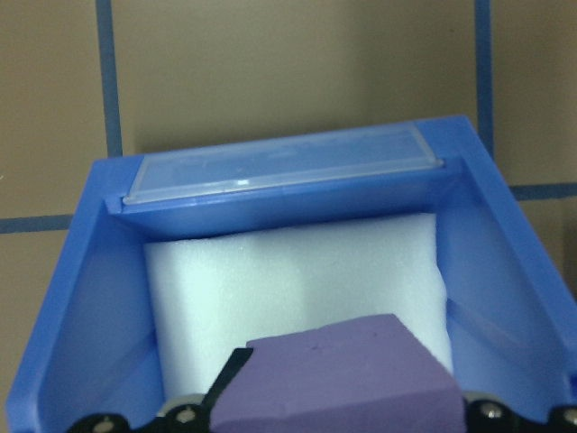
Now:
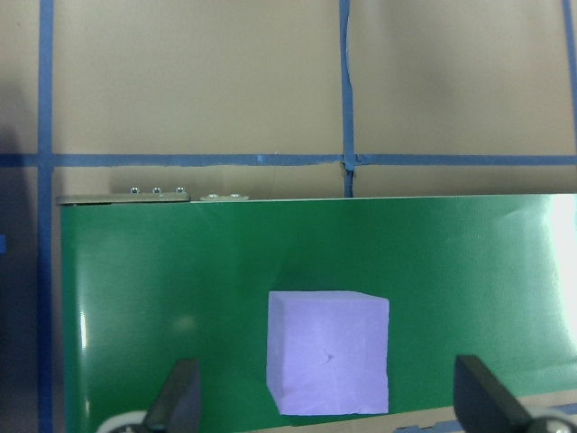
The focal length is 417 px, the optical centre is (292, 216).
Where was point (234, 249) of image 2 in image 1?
out of view
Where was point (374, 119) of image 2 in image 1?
out of view
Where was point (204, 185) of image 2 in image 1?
out of view
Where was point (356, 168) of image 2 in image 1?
out of view
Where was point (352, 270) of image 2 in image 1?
out of view
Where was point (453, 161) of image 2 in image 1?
out of view
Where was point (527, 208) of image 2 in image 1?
out of view
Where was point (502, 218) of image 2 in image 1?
out of view
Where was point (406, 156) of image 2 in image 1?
out of view
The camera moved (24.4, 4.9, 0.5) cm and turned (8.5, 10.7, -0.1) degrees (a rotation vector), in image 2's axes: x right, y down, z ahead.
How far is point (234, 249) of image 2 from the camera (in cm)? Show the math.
Same point in image 1: out of view, so can't triangulate
Estimated depth: about 27.1 cm
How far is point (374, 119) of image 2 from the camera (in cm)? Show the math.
Same point in image 1: out of view, so can't triangulate
Estimated depth: about 36.8 cm
